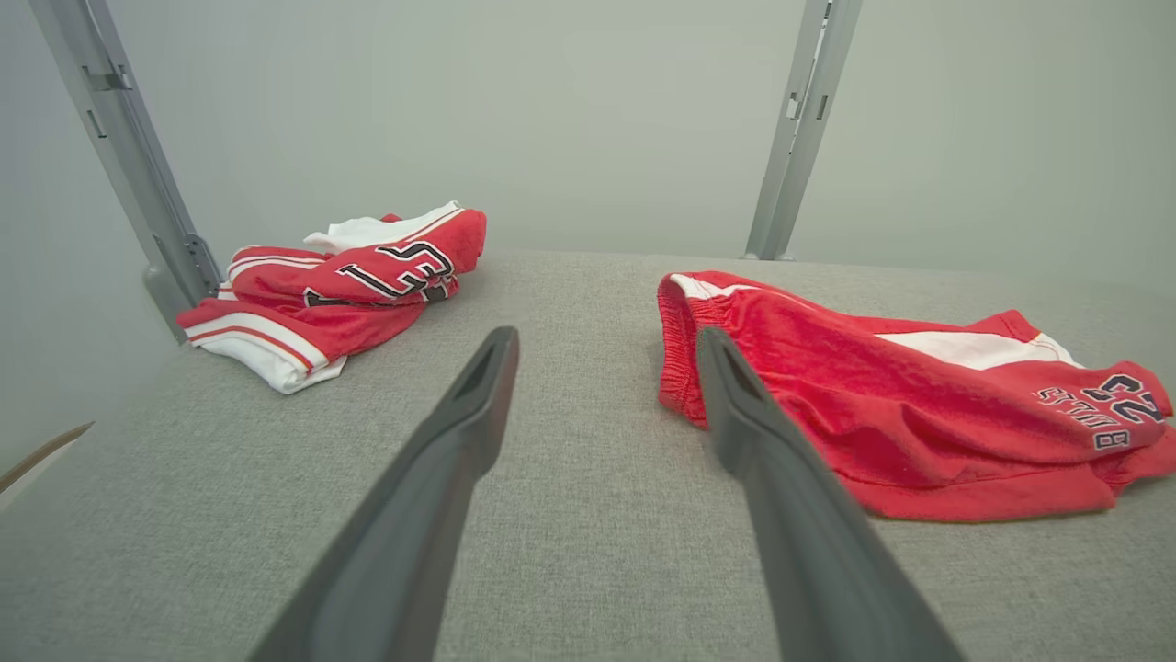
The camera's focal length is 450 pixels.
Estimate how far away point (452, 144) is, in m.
0.69
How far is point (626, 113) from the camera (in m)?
0.67
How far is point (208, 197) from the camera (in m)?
0.72
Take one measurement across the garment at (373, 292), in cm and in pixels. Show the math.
Physical size ≈ 22.6 cm
Edges: (189, 340), (474, 267)
Size in the image = √((474 − 189)² + (340 − 267)²) = 294 px
